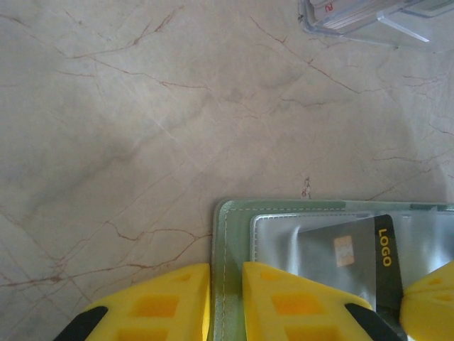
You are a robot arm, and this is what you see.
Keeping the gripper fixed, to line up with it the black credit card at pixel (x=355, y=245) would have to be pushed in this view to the left.
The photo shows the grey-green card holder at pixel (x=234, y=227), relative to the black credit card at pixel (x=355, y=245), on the left.
